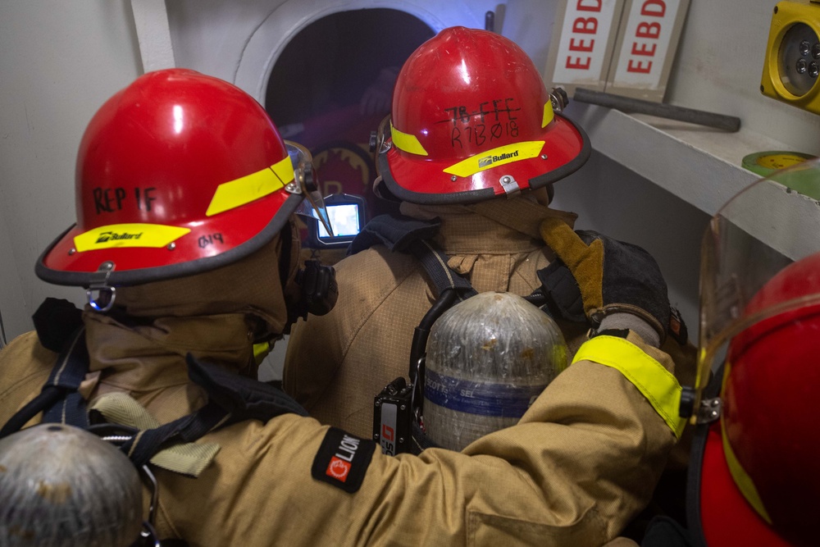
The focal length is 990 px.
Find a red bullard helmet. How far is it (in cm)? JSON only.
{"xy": [174, 184], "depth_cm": 109.2}
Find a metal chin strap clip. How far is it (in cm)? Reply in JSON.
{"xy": [102, 289], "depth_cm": 105.1}
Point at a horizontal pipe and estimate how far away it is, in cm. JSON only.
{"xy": [658, 109], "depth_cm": 151.6}
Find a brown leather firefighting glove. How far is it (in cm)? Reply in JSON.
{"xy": [609, 279], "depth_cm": 125.7}
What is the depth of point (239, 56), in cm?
186.1
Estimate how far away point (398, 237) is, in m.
1.333
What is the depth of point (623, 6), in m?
1.604
